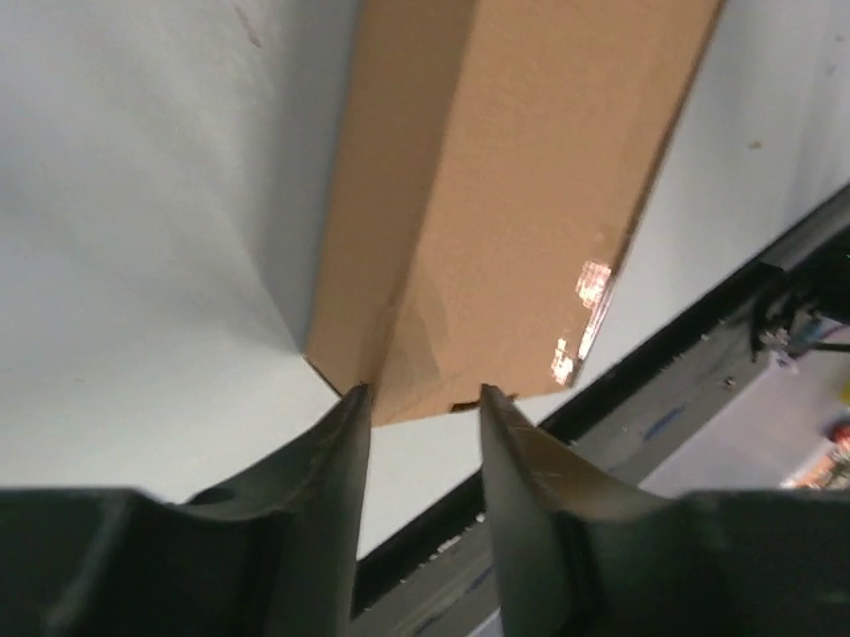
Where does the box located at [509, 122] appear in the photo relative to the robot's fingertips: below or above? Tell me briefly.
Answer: In the photo, the box located at [509, 122] is above the robot's fingertips.
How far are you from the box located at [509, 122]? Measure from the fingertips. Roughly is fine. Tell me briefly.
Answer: Around 7 centimeters, I'd say.
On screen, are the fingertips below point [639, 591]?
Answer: No.
